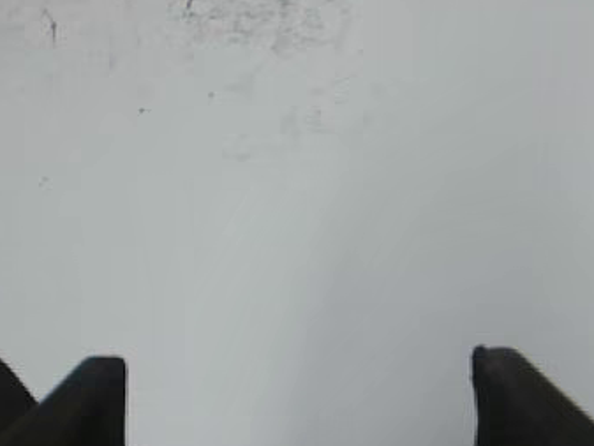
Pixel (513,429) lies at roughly 9.8 centimetres from the camera.
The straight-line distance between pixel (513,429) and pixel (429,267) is 23.3 centimetres.
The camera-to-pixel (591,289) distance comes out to 32.6 centimetres.
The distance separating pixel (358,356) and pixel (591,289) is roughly 9.2 centimetres.
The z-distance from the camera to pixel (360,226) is 33.7 centimetres.
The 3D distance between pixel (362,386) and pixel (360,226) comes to 6.3 centimetres.
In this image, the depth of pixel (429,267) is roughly 33.0 centimetres.
